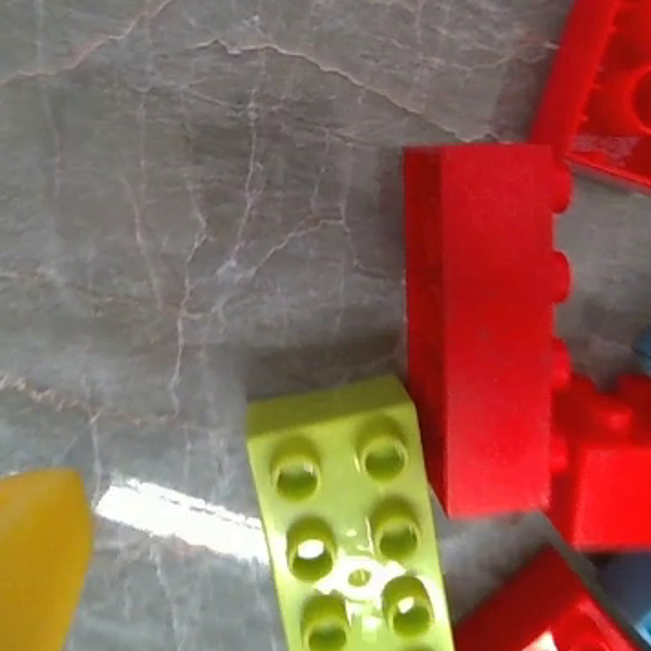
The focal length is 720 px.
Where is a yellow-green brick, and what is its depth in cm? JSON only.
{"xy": [337, 470], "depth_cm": 13.2}
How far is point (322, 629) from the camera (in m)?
0.135
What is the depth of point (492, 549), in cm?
15.9
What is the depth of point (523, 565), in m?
0.161
